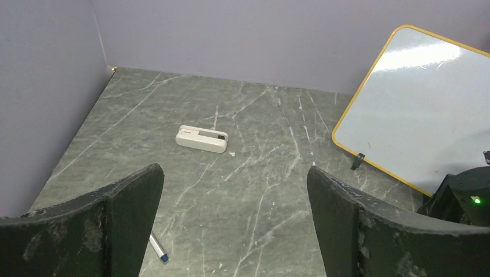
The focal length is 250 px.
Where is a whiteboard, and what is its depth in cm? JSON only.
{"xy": [414, 122], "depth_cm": 49.7}
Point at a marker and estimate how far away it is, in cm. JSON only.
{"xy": [159, 249], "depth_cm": 37.6}
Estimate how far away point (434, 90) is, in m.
0.482
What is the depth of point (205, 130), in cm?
52.7
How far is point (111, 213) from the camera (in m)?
0.090
